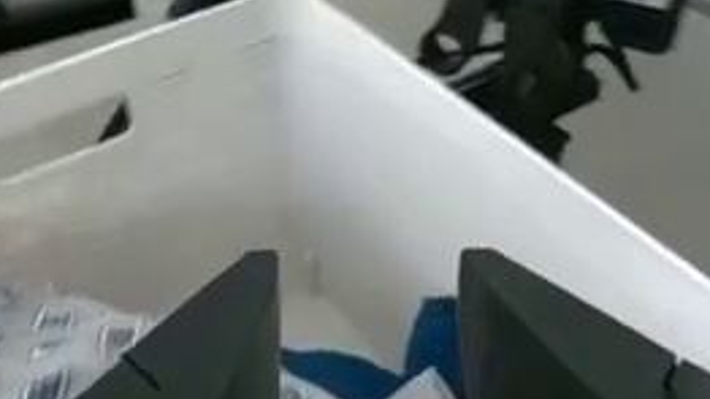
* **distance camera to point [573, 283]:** 34.7 cm
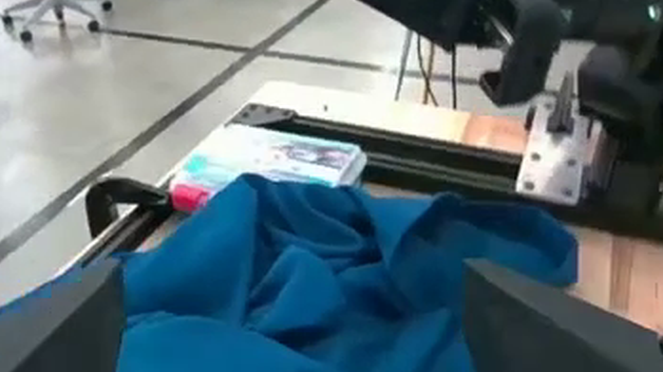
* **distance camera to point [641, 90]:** 48.1 cm
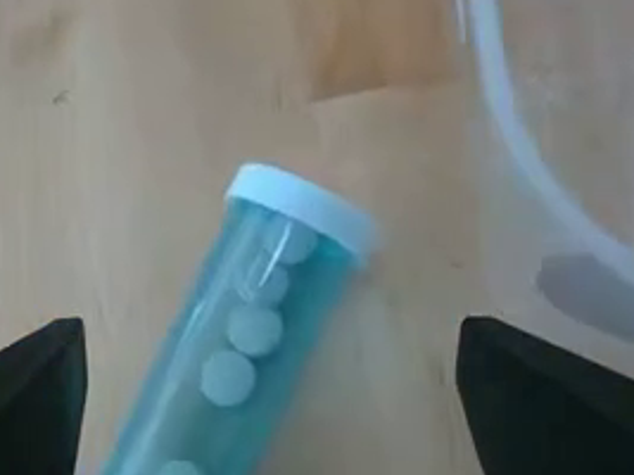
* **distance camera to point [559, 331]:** 13.8 cm
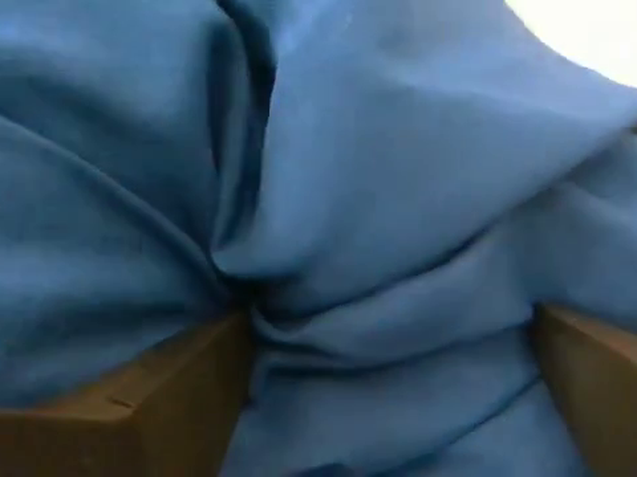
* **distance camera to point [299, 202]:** 9.0 cm
